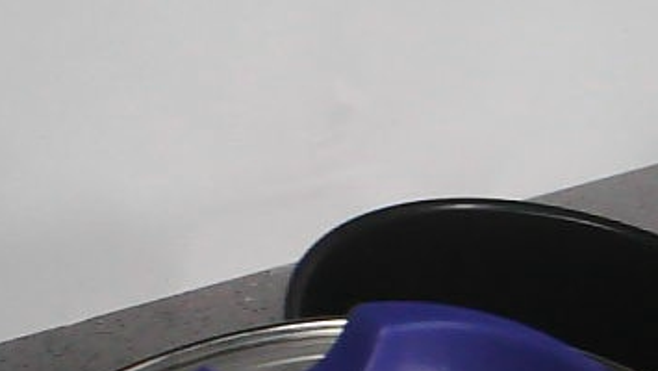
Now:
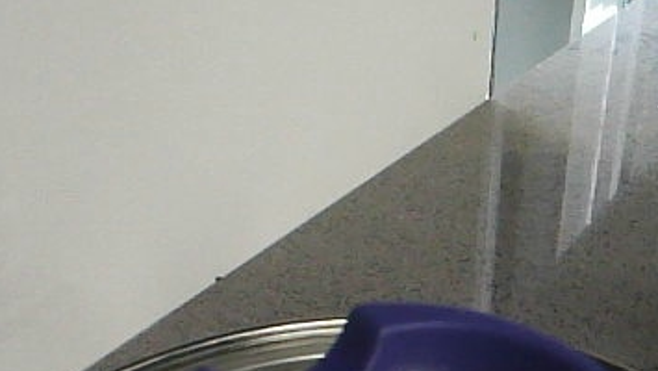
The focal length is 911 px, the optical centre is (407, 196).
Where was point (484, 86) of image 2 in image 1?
out of view
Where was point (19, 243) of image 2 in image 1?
[357, 129]
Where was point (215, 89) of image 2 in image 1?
[517, 59]
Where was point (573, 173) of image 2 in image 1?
out of view
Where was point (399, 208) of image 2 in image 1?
[633, 204]
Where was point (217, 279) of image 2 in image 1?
hidden
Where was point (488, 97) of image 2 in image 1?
out of view
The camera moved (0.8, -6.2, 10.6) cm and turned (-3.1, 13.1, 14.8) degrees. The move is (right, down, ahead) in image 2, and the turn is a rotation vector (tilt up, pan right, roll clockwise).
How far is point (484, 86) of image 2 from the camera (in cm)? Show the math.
Same point in image 1: out of view, so can't triangulate
Depth ~ 75.8 cm
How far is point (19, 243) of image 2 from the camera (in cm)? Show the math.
Same point in image 1: (357, 129)
Lens distortion: small
With the camera's turn undone = (357, 129) rotated by (3.1, -13.1, -14.8) degrees = (120, 119)
Disparity in y = 119 - 243 = -124 px
Pixels from centre = 119 - 196 = -77 px
Depth = (focal length * move down - pixels from centre * move ahead) / disparity = (911 * (-6.2) - (-77) * 10.6) / (-124) = (-5648.2 - (-816.2)) / (-124) = -4832 / (-124) = 39.0 cm
